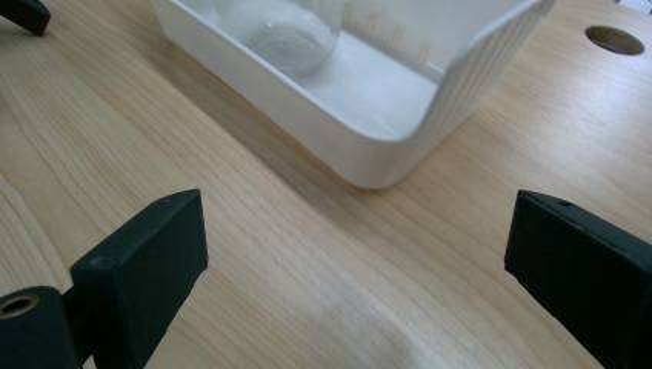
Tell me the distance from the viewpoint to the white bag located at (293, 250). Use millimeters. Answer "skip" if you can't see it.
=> skip
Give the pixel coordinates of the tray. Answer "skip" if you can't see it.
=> (369, 154)
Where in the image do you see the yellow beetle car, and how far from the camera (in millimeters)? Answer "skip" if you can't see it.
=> skip
